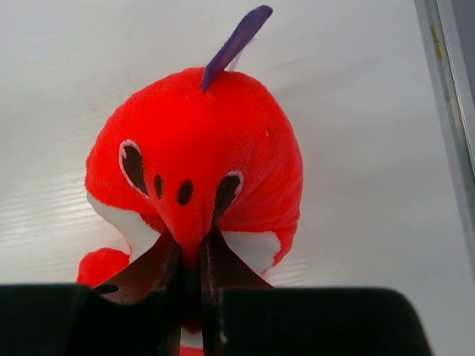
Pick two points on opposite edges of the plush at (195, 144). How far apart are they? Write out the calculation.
True size ≈ 8.9 cm
Edge pixels: (91, 151), (296, 138)
Size in pixels = √((296 − 91)² + (151 − 138)²) = 205 px
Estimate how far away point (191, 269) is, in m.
0.11
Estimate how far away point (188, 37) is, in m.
0.23
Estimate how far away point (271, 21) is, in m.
0.23
